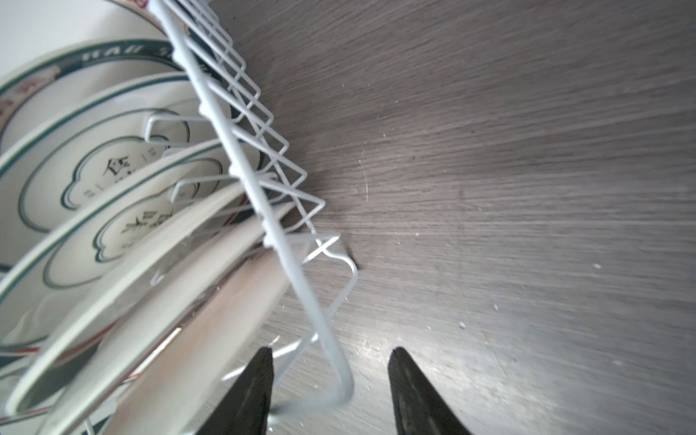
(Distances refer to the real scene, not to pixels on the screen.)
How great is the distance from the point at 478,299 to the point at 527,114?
3.91 inches

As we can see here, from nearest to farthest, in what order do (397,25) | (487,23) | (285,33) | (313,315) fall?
(313,315) < (487,23) < (397,25) < (285,33)

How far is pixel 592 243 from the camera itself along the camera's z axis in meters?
0.12

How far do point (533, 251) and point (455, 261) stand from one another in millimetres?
39

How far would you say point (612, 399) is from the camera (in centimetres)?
12.3

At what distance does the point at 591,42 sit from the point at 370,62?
0.11 m

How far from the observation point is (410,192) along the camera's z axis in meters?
0.16

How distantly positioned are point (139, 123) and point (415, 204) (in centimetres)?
16.9

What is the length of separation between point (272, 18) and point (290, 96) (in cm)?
6.1

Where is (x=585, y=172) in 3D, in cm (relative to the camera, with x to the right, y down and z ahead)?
(11.9, -2.1, 11.6)

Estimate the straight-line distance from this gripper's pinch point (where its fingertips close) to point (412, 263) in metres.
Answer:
0.09

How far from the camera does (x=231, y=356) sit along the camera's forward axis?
0.322ft

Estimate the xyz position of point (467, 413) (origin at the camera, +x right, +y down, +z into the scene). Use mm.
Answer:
(88, 121, 162)

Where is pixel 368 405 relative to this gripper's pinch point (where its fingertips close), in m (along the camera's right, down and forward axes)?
(0.027, 0.096, 0.111)

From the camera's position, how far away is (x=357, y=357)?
0.20 m

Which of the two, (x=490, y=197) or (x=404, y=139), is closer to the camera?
(x=490, y=197)

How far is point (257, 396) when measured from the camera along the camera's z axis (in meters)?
0.07

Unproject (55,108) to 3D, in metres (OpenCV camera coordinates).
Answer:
(-0.129, -0.048, 0.112)

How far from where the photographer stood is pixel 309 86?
19.1cm

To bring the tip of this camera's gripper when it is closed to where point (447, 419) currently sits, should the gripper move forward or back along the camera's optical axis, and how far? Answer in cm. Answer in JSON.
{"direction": "back", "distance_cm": 3.5}

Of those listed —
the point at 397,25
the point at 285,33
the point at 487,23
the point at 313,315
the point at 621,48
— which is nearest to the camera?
the point at 313,315

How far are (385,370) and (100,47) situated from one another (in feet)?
0.83

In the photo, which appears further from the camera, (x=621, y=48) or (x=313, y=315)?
(x=621, y=48)

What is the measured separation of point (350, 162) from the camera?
0.594 ft

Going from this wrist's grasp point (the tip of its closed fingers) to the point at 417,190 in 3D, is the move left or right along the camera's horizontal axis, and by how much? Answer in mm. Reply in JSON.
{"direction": "right", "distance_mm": 52}

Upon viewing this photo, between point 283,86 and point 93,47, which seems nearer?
point 93,47

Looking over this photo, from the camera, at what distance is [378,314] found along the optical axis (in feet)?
0.62
